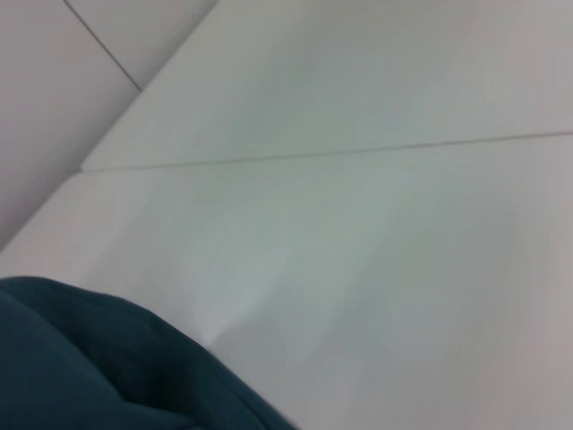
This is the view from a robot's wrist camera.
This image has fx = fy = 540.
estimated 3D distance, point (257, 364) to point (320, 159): 7.9 in
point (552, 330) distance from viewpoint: 10.6 in
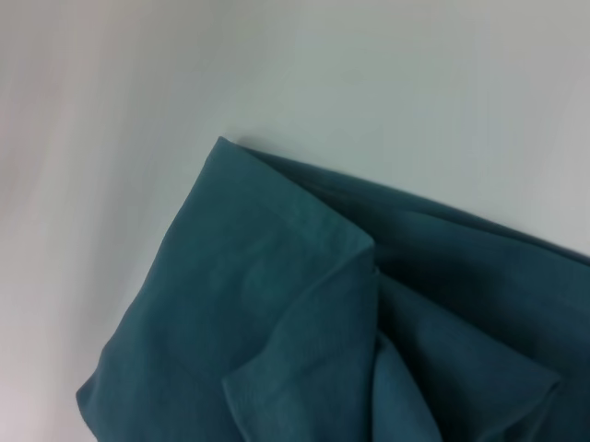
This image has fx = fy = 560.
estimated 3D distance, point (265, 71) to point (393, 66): 3.7 in
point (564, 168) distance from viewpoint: 9.7 in
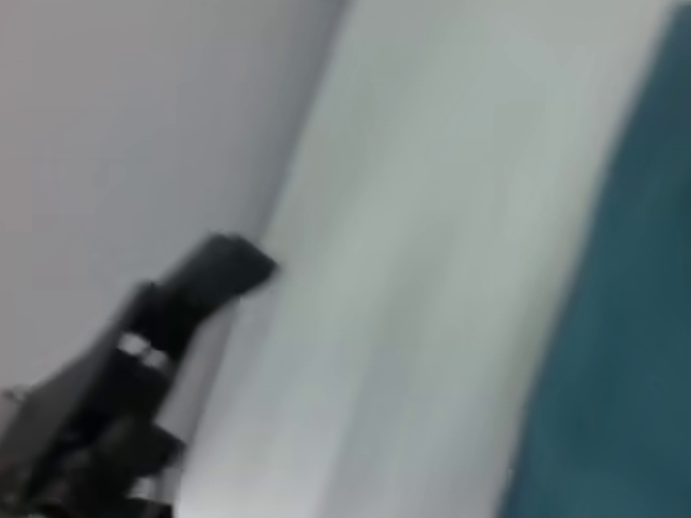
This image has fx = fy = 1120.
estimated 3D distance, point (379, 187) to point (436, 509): 8.7 in
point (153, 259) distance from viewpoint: 33.7 in
